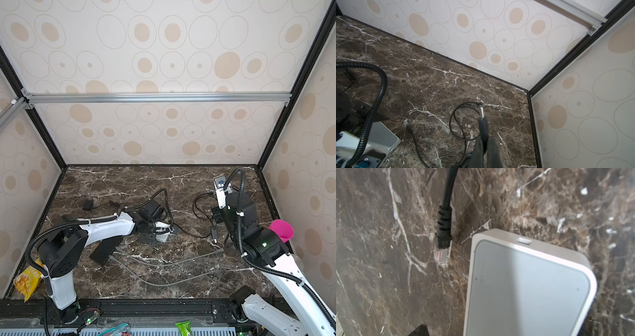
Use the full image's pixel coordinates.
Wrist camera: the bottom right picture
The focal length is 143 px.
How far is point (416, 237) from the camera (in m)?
0.142
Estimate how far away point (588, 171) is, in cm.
7.4
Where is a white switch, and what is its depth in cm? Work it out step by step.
Location: (525, 300)
Opposite edges: (466, 301), (587, 312)
Span in pixels = sqrt((587 - 466)**2 + (312 - 301)**2) = 121 px
Real span ~ 7.4 cm
Distance = focal length * real span / span in pixels = 143 * 7.4 / 121 = 8.7 cm
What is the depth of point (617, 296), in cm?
8.2
